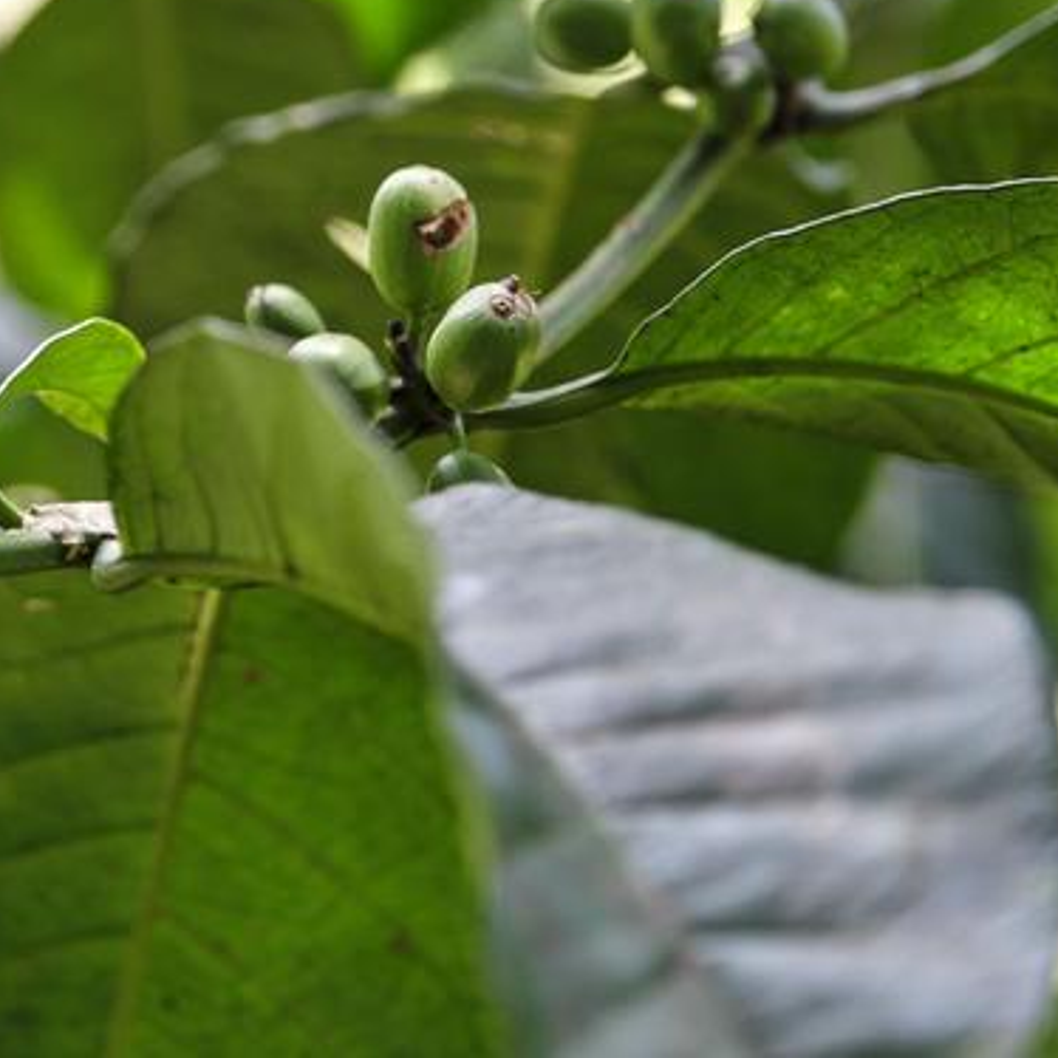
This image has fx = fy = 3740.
Looking at the surface at (971, 683) and the green coffee cherry @ (422, 239), the one further back is the green coffee cherry @ (422, 239).
The large green leaf @ (134, 776) has a depth from the camera of 372 millimeters.
The cluster of green coffee berries @ (422, 306) lies at roughly 366 millimeters from the camera.
The camera sees the surface at (471, 335) at a depth of 349 millimeters.
Taking depth into account, the green coffee cherry @ (422, 239) and the cluster of green coffee berries @ (422, 306) are 8 millimeters apart.
Between the surface at (405, 762) and the large green leaf @ (134, 776), the distance is 29 millimeters.
